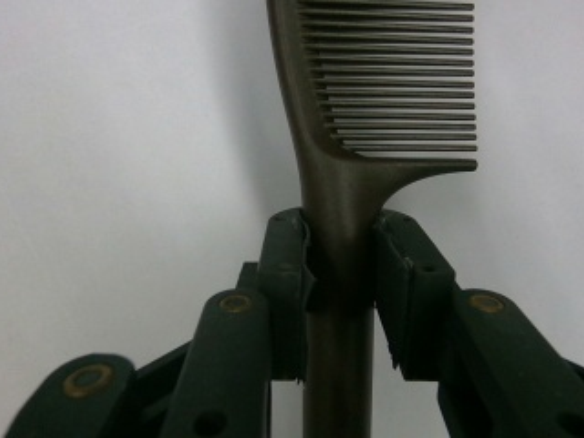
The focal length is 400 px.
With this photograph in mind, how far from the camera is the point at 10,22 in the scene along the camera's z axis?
0.124m

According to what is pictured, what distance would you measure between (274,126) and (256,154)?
11 mm

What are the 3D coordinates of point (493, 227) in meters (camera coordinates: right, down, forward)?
(0.070, 0.003, 0.135)

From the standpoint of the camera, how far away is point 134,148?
5.02 inches

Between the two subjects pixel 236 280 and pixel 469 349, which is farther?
pixel 236 280

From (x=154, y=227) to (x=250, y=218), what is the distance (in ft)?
0.102

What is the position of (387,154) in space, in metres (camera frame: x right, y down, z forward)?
(0.020, -0.013, 0.080)

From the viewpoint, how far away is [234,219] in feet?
0.427

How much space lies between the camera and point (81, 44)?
12.5cm

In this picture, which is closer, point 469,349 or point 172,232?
point 469,349

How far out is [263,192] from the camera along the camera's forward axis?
0.427 feet

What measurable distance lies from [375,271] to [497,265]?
75 millimetres

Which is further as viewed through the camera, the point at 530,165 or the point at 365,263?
the point at 530,165

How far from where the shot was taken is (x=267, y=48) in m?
0.128

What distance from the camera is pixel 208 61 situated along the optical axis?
12.7 centimetres

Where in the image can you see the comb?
(349,196)

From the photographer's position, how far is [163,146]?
0.420 ft

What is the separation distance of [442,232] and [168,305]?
0.310 feet
